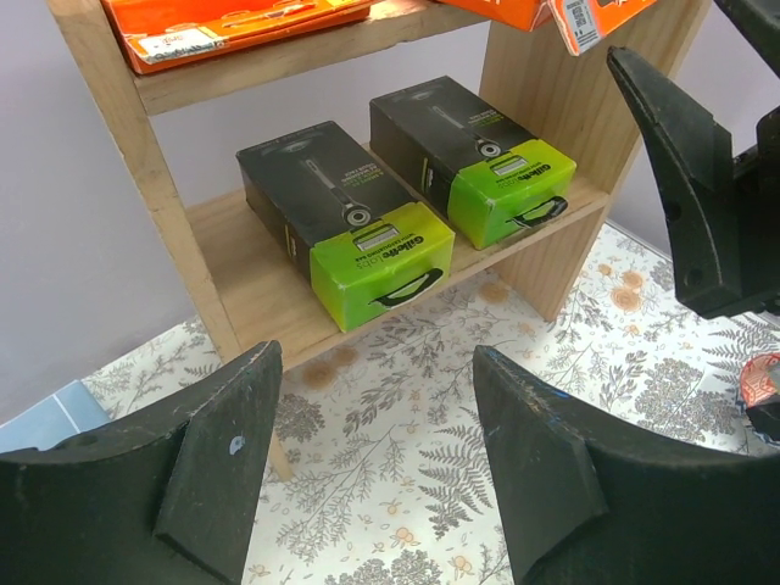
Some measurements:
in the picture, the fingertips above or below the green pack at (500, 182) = below
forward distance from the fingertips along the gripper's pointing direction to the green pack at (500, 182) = 24.0cm
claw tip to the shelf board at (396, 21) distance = 15.2cm
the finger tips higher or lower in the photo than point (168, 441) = higher
